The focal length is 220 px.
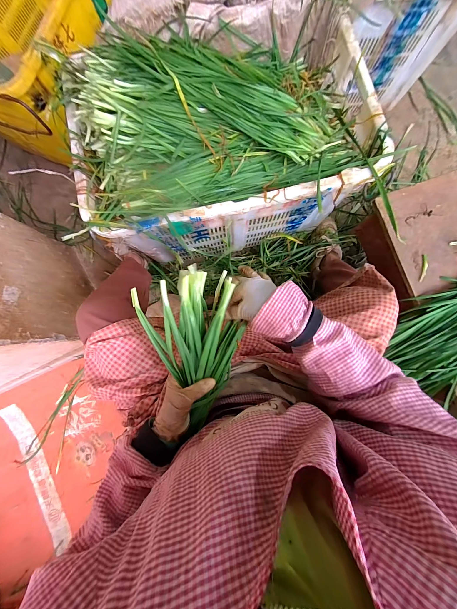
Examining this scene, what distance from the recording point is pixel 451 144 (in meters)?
0.841

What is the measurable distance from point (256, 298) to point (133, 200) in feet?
1.149

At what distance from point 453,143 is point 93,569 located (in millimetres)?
1432

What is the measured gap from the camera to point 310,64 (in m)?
0.599

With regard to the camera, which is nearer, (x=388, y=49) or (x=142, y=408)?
(x=142, y=408)

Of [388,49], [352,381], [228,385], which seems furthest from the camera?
[388,49]

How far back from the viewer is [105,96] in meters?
0.412

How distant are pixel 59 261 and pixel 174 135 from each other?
0.547 meters

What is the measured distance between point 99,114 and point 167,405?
545 millimetres

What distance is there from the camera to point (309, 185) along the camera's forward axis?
45.0 centimetres

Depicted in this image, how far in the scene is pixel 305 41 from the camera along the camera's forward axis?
0.566 meters

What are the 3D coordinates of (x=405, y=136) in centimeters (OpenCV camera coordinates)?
(67.9, -64.7, 83.5)

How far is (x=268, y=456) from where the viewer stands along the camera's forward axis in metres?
0.217

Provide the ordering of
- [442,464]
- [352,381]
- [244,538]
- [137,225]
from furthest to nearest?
[137,225] → [352,381] → [442,464] → [244,538]

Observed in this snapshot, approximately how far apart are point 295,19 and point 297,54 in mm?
70

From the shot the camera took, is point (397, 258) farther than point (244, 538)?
Yes

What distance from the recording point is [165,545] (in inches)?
6.18

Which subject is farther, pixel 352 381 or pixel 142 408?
pixel 142 408

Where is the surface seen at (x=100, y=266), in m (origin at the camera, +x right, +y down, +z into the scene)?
(-0.485, -0.143, 0.823)

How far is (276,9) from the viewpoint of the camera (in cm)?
50.9

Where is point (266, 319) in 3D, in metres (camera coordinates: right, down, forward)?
(0.051, 0.020, 0.287)

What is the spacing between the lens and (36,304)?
0.522m
